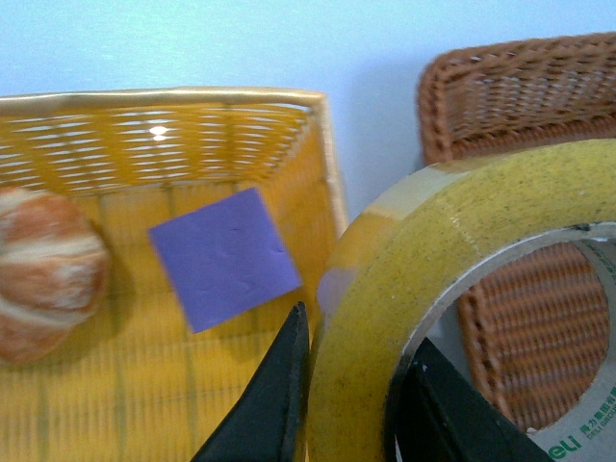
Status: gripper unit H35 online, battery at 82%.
[request] Distance of the basket at (500, 97) from the lens?
[reply] The depth is 262 mm.
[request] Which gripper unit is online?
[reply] Gripper unit H35 is online.
[request] Tell me the distance from the camera to the tape at (385, 279).
[reply] It's about 72 mm away.
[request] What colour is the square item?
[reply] Purple
[request] Estimate depth: point (58, 258).
[reply] Looks like 197 mm.
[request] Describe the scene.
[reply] A black gripper is at the bottom, with a yellowish ring that looks like a roll of tape in front of it. Below are a yellow basket holding a purple square item and a rounded brown-and-cream item, and a brown woven basket to the right. The baskets rest on a pale bluish surface.
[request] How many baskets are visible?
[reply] Two
